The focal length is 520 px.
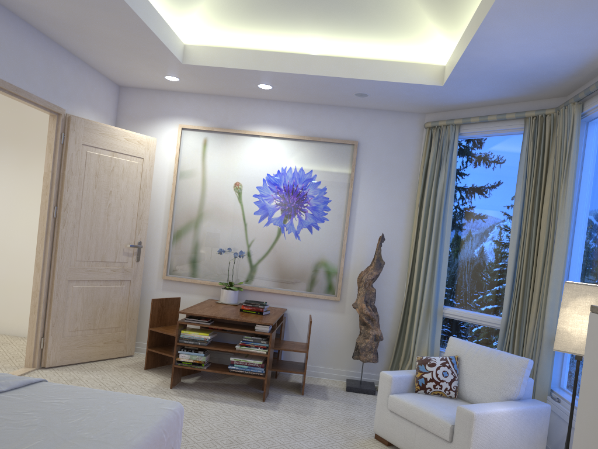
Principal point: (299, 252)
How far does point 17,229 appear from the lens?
503 cm

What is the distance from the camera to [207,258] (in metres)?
4.86

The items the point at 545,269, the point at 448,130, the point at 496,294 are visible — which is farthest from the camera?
the point at 448,130

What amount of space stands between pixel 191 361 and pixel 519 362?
7.63ft

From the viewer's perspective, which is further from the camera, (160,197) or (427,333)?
(160,197)

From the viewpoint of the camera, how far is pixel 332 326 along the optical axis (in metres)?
4.77

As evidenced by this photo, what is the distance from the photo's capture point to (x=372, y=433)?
3.52 meters

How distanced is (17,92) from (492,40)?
9.96ft

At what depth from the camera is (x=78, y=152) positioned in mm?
4135

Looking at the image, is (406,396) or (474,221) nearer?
(406,396)

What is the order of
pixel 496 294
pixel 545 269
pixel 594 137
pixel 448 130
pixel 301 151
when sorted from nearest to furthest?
pixel 594 137 < pixel 545 269 < pixel 496 294 < pixel 448 130 < pixel 301 151

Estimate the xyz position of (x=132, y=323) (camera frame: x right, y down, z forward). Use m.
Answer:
(-1.52, 0.65, 4.75)

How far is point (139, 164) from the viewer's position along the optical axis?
4.62 meters

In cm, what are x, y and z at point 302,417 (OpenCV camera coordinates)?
(3, 117, 368)

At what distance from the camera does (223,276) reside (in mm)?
4845

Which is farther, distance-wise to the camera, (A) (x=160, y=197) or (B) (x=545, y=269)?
(A) (x=160, y=197)

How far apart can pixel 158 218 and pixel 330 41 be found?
2252 mm

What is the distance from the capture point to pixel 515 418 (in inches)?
114

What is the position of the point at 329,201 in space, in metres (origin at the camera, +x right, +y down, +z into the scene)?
(0.28, -0.46, 4.74)

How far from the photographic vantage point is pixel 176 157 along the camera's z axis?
4847mm

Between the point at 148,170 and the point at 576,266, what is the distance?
11.7 feet

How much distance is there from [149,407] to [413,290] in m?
2.92

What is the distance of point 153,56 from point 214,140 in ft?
3.50
